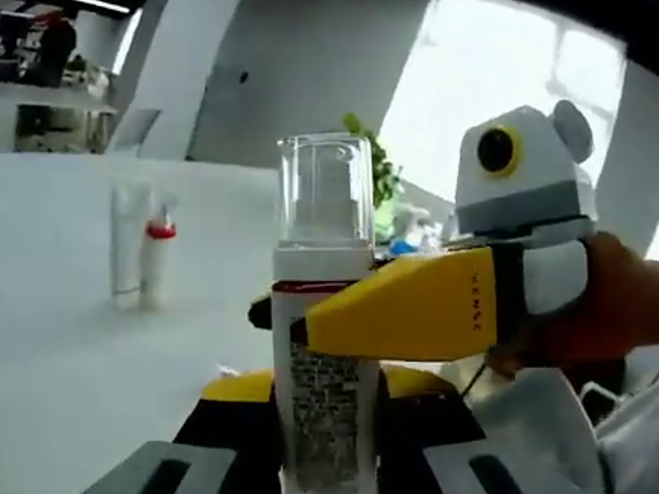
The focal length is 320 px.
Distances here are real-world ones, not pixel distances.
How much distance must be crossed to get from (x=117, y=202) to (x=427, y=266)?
37.0 cm

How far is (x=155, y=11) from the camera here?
1928 millimetres

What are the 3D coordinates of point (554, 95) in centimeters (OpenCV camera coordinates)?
(169.0, -109.3, 176.8)

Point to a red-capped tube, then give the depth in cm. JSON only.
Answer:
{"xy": [158, 256], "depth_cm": 38.5}

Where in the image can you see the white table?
(8, 313)

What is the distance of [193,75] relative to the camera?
2472 millimetres

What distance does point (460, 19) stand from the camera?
6.589ft

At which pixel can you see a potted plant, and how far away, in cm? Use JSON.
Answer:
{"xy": [380, 169], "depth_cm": 110.2}

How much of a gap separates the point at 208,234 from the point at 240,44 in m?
3.34

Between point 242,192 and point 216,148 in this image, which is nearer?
point 242,192

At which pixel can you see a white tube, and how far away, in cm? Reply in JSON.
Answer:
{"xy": [126, 245], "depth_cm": 34.4}

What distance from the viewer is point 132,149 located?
1.66 meters

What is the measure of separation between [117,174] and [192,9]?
226.1cm

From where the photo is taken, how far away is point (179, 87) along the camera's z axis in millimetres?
2434

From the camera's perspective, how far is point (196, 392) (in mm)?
325

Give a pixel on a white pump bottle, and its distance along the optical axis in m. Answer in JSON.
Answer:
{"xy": [328, 374], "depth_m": 0.082}

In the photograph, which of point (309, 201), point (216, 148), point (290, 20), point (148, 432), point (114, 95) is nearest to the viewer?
point (309, 201)

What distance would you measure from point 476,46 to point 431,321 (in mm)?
2750

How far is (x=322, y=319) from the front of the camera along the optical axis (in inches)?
2.72

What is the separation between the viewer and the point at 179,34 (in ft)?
6.92

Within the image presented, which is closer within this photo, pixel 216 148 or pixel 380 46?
pixel 380 46

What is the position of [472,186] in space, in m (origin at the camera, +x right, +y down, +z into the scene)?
(0.078, -0.032, 0.160)
